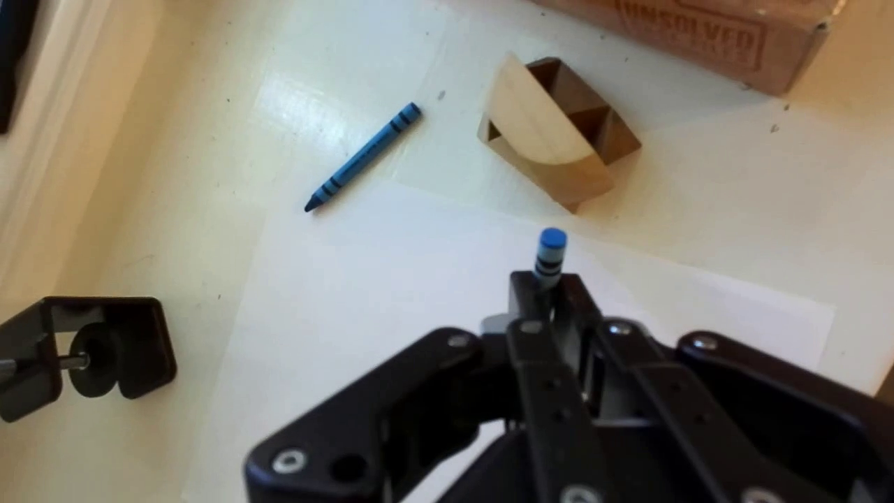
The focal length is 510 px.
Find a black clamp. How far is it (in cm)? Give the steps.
Position in the image: (150, 342)
Edges: (70, 297), (89, 398)
Span in the image = √((89 − 70)² + (398 − 297)²) = 103 px
Physical span ≈ 6.1 cm
Depth = focal length × physical span / span in the image = 510 × 6.1 / 103 = 30.2 cm
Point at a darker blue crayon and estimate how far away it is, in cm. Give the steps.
Position in the image: (363, 157)
Edges: (306, 211), (417, 107)
Span in the image = √((417 − 306)² + (211 − 107)²) = 152 px
Physical span ≈ 8.5 cm
Depth = focal length × physical span / span in the image = 510 × 8.5 / 152 = 28.5 cm
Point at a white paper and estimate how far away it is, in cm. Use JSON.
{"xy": [349, 293], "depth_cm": 27.7}
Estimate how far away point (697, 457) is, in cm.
7.8
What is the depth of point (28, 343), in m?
0.266
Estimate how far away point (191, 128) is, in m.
0.335
